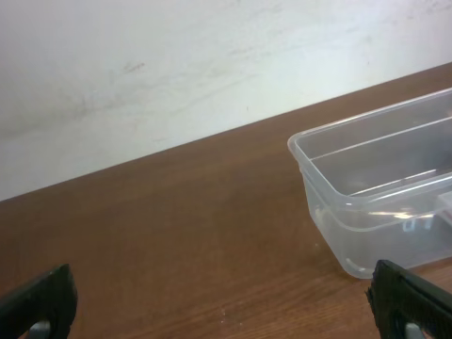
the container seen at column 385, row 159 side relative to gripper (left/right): Right
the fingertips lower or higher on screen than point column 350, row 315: Higher
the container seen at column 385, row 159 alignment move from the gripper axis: 18.3 centimeters right and 7.0 centimeters down
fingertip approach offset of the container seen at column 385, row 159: 24.8 centimeters
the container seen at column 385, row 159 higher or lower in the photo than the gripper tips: Higher
